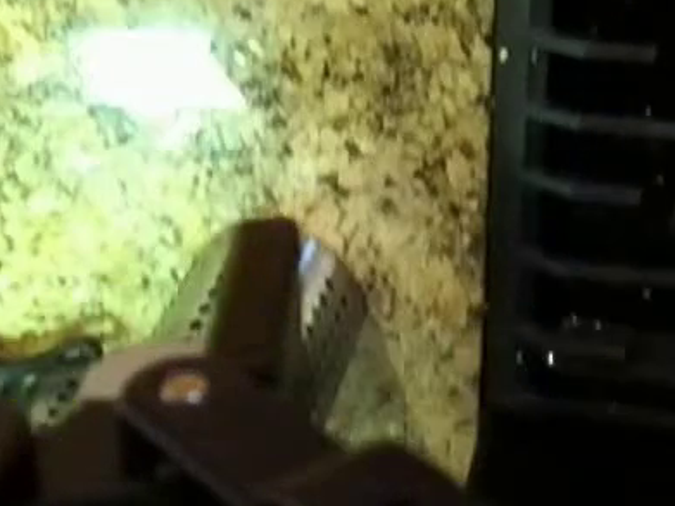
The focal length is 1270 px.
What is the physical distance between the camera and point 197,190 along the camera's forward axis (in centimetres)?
79.3

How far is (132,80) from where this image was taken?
2.477 feet

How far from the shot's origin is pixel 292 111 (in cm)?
74.1

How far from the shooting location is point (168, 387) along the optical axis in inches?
4.60

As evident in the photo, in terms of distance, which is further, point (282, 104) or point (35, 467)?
point (282, 104)

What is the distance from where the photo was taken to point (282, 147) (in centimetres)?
75.9

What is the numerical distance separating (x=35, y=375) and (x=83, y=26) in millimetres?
257

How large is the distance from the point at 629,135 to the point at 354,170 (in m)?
0.16

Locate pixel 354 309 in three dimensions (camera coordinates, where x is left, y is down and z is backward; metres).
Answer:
(-0.012, 0.036, -0.810)

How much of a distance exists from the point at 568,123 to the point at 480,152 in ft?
0.19

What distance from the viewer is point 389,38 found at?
0.70 metres

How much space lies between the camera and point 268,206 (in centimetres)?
78.7

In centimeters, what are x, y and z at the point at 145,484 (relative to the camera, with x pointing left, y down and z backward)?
(1.7, 2.0, -11.4)

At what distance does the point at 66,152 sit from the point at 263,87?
14.4cm

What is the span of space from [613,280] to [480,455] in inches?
6.87

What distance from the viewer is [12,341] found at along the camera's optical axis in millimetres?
905

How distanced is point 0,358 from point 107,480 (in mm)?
814

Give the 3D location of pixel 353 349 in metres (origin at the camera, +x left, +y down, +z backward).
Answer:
(-0.011, 0.063, -0.840)

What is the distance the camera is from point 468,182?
74.3cm
